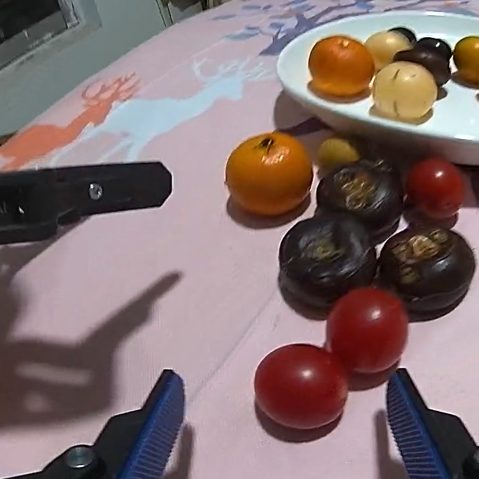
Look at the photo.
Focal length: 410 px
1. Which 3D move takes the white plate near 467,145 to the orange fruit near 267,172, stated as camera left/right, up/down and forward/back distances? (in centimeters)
9.6cm to the left / 1.3cm down / 1.5cm forward
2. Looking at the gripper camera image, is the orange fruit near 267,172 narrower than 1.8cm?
no
